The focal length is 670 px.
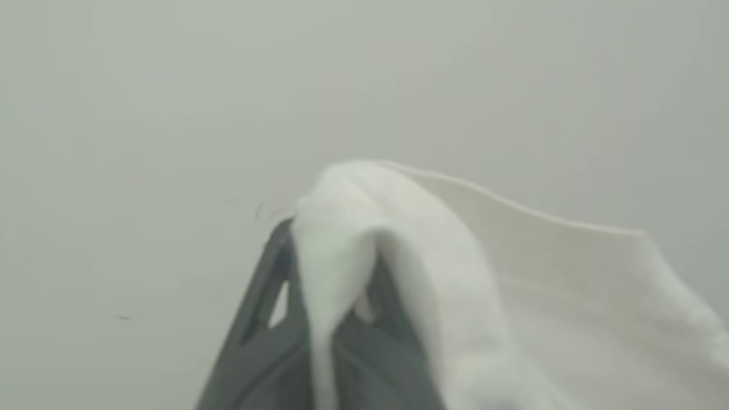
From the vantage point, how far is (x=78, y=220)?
0.520 meters

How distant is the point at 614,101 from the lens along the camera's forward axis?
0.571 metres

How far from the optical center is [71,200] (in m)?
0.517

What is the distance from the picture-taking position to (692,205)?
590mm

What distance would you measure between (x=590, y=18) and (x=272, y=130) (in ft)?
0.923

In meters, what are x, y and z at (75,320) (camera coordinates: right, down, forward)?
(-0.230, 0.092, 0.532)

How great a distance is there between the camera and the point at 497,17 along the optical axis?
0.549 m

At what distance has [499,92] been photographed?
555 mm

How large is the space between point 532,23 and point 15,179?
1.413ft

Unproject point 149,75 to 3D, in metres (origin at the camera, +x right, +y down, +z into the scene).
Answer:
(-0.166, -0.101, 0.513)

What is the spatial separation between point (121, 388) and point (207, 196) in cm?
17.4

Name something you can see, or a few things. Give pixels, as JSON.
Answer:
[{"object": "white sleeve", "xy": [521, 330]}]

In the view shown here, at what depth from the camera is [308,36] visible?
52.8 centimetres

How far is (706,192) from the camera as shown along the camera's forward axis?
23.27 inches

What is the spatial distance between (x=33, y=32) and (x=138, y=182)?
0.138 m

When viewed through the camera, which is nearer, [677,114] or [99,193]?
[99,193]
